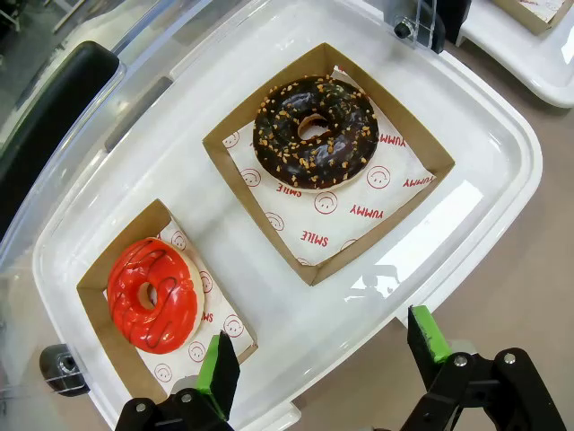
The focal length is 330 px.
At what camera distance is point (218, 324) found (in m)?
0.244

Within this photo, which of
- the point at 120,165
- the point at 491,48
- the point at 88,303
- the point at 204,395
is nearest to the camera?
the point at 204,395

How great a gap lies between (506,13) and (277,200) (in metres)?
0.302

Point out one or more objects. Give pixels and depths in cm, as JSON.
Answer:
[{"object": "red-glazed donut", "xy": [153, 293], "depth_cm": 24.7}]

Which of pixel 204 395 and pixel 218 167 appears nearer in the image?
pixel 204 395

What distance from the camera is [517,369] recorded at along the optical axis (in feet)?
0.237

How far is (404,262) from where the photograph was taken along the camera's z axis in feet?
0.735

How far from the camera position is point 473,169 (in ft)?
0.720

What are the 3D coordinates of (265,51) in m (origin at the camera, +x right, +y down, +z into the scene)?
(-0.019, -0.157, 0.277)

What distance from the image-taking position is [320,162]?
0.705 feet

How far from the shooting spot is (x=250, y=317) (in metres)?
0.243

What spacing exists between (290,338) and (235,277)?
64 mm

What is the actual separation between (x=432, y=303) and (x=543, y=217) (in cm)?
12.8

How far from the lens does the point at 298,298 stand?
9.34 inches

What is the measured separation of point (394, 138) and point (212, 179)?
15.0 centimetres

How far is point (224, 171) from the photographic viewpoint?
247 millimetres

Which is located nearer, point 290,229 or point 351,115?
point 351,115

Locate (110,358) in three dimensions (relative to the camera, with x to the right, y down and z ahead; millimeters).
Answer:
(-156, 124, 243)
